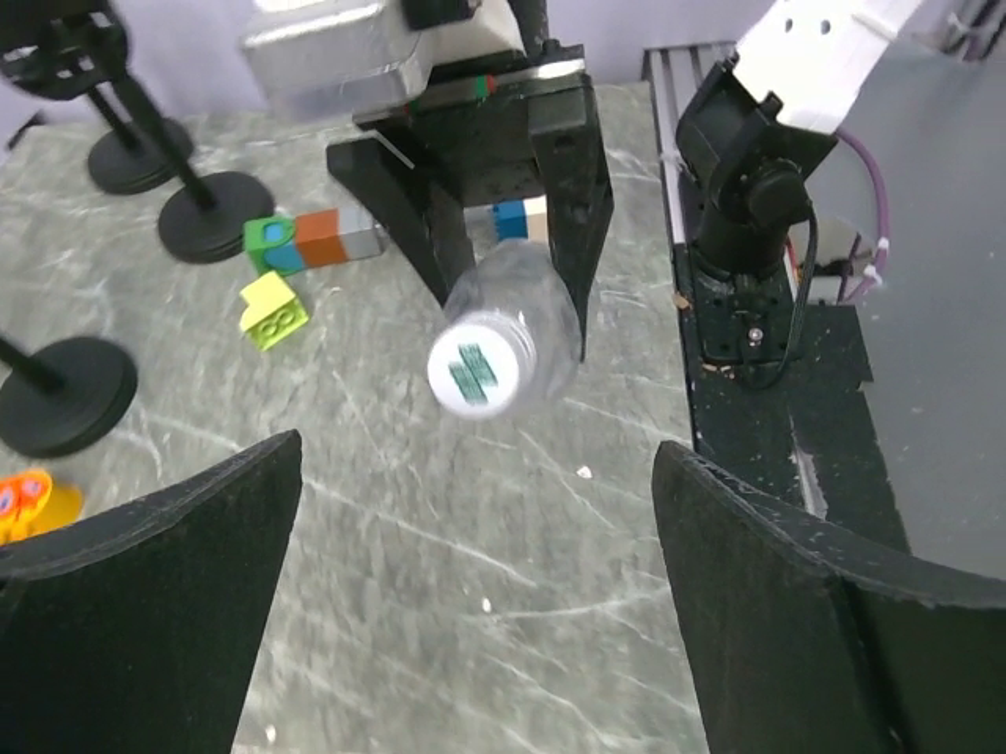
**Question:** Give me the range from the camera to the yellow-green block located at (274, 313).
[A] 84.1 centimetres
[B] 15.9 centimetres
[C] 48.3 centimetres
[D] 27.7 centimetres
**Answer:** [C] 48.3 centimetres

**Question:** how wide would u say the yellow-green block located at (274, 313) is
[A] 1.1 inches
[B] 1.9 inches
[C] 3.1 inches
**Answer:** [B] 1.9 inches

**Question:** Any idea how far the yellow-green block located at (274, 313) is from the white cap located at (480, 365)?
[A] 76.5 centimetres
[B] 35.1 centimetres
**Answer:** [B] 35.1 centimetres

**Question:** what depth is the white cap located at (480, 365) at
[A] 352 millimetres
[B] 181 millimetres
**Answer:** [B] 181 millimetres

